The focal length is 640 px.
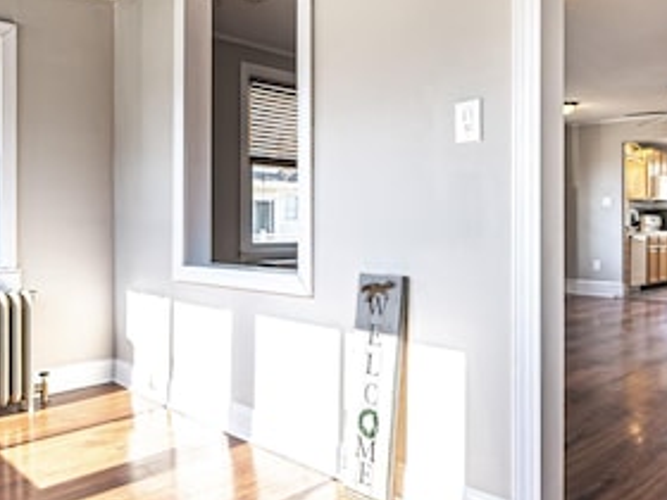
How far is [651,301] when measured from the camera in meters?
9.05

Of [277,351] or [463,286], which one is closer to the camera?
[463,286]

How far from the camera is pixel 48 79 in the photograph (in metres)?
3.84

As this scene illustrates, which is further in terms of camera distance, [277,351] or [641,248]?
[641,248]

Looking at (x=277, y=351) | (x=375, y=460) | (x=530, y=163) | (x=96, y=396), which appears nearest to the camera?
(x=530, y=163)

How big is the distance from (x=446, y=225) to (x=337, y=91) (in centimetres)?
80

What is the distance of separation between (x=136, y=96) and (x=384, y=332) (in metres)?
2.43

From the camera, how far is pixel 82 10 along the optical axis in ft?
13.1

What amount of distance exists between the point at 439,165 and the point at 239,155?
9.32ft

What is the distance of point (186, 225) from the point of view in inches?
141

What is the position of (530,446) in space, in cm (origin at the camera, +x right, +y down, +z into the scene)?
(61, 62, 212)

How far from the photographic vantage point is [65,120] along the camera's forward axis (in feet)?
12.9

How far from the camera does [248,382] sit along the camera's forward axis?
3194 mm

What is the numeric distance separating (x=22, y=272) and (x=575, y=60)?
511cm

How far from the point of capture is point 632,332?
6.52 m

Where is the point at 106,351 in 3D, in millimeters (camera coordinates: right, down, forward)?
(-1556, 680, 4191)

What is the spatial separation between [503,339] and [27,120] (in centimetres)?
312

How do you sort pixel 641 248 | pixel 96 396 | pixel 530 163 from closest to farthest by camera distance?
pixel 530 163 < pixel 96 396 < pixel 641 248

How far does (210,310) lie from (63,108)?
170 cm

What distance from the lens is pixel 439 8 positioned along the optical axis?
2.33 m

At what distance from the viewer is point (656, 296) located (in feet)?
31.6

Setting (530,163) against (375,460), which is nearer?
(530,163)

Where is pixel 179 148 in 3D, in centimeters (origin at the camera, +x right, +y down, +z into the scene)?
(-90, -58, 356)
